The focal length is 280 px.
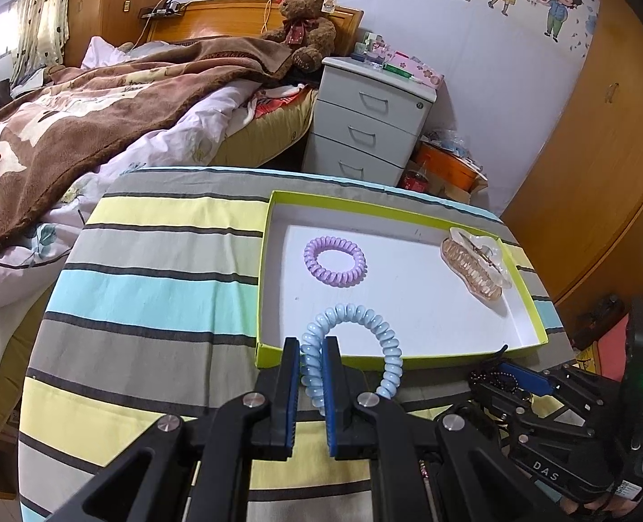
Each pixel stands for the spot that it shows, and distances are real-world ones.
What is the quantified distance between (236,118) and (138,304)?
0.660m

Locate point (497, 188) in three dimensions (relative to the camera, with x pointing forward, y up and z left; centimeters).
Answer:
(126.0, 40.1, -95.9)

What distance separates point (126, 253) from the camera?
0.652 feet

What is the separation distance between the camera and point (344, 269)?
24.2cm

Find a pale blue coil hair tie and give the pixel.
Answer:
[354, 347]

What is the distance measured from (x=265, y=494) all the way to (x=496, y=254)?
0.990 feet

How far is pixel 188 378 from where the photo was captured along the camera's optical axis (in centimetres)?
15.1

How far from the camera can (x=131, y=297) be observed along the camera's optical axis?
0.174m

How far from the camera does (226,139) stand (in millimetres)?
637

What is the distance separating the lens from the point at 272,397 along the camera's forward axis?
0.077 metres

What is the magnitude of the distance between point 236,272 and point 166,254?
0.064m

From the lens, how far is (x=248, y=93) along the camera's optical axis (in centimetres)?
71.7

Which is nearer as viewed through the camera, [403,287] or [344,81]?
[403,287]

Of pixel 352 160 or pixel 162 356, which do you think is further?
pixel 352 160

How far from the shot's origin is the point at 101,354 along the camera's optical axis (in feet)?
0.458

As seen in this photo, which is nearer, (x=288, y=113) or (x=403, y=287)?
(x=403, y=287)

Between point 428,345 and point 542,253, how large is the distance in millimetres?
937

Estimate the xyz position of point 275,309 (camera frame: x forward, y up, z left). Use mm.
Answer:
(199, -35, 34)
